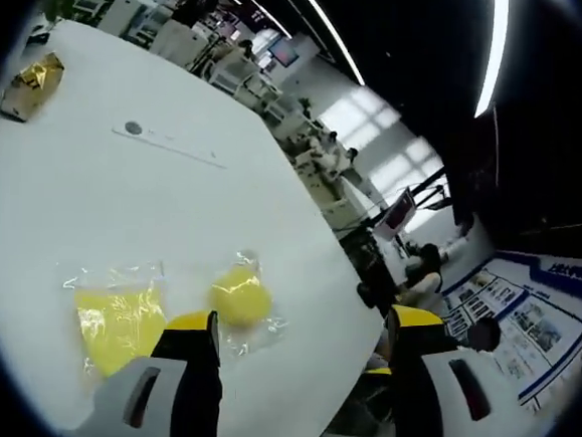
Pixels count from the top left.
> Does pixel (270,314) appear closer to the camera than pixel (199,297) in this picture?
No.
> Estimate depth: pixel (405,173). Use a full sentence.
The camera's distance to pixel (405,173) comes out to 4.205 meters.
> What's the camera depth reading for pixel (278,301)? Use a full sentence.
Measured from the camera, pixel (278,301) is 0.356 meters away.
